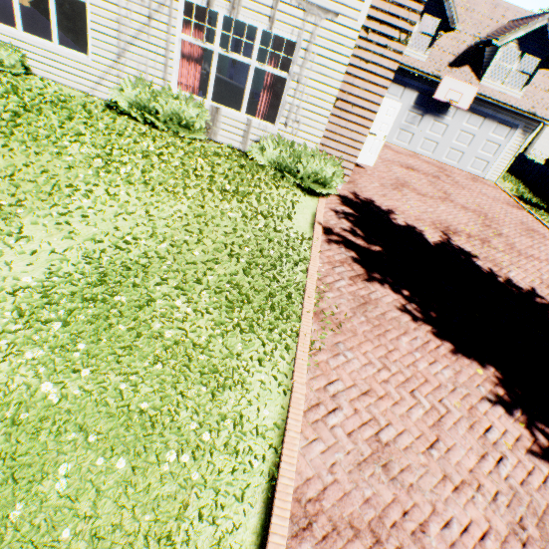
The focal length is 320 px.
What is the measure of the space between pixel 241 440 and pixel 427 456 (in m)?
2.50

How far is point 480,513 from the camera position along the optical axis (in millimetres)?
3893

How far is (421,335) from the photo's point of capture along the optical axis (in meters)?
5.78

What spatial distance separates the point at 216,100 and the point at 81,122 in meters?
6.08

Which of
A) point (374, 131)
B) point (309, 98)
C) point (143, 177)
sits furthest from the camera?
point (374, 131)

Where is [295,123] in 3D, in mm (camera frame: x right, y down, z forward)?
(547, -3892, 8035)

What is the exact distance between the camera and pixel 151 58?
7.86m

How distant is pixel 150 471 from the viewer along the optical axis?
337 centimetres

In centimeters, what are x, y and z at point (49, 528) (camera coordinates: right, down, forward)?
(-193, 218, 291)

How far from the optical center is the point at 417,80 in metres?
15.0

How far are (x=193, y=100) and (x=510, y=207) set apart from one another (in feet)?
45.9

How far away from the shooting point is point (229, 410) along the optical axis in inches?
158

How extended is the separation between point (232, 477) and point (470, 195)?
1443 centimetres

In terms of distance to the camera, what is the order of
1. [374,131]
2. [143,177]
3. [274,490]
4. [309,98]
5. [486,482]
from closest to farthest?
[274,490] < [486,482] < [143,177] < [309,98] < [374,131]

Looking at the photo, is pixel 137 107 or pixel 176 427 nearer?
pixel 176 427

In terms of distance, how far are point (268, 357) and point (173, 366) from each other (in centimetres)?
127

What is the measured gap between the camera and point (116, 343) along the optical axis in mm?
4206

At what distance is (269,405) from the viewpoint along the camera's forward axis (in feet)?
13.8

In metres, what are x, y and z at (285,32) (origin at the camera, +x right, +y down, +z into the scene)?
(0.26, -5.47, 7.01)

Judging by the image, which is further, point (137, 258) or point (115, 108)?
point (115, 108)

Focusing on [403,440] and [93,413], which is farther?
[403,440]

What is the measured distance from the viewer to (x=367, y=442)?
416 centimetres

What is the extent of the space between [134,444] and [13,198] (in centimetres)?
467
